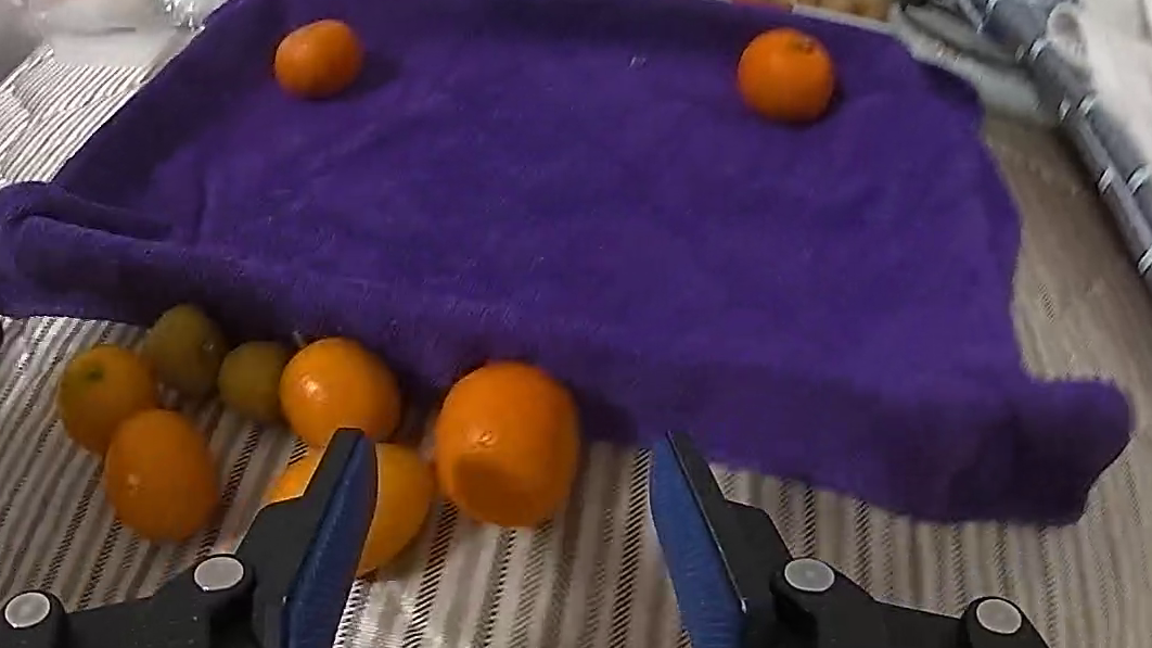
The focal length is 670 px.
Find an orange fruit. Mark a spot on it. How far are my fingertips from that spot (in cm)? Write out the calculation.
Where the fingertips would meet: pixel (518, 459), depth ≈ 12.9 cm
Orange fruit: pixel (509, 426), depth ≈ 14.5 cm
Forward = object depth - fingertip depth = 14.5 - 12.9 = 1.6 cm
Right of the fingertips ≈ -0.2 cm
Down from the fingertips ≈ -0.3 cm
Straight-line distance = √(forward² + right² + down²) = √(1.6² + (-0.2)² + (-0.3)²) = 1.6 cm
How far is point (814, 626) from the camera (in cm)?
6.1
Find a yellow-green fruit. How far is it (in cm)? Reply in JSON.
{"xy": [250, 377], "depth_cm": 17.4}
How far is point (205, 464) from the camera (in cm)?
15.9
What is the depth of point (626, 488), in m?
0.168
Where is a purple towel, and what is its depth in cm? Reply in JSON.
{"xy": [545, 170], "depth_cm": 24.8}
